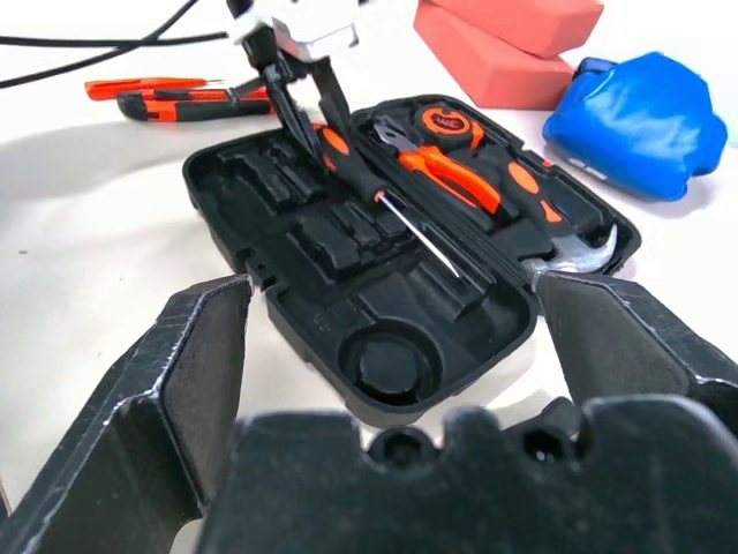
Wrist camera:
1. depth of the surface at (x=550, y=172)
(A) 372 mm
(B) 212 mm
(A) 372 mm
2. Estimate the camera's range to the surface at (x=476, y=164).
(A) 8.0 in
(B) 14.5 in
(B) 14.5 in
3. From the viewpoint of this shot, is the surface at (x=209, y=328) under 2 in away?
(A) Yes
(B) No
(B) No
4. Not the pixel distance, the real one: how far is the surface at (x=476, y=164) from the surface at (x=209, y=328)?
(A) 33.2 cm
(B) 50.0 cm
(A) 33.2 cm
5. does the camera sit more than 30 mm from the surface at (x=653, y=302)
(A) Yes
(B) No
(A) Yes
